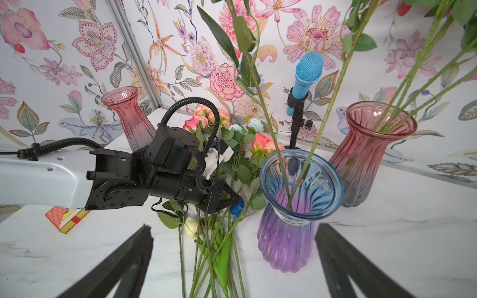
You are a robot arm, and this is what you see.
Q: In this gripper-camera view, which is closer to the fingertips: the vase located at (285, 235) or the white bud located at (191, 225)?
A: vase
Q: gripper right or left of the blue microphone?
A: left
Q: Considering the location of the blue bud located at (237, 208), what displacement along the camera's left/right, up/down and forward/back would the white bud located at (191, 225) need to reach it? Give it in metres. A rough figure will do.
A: 0.11 right / 0.03 up / 0.01 forward
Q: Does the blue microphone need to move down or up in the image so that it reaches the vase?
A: down
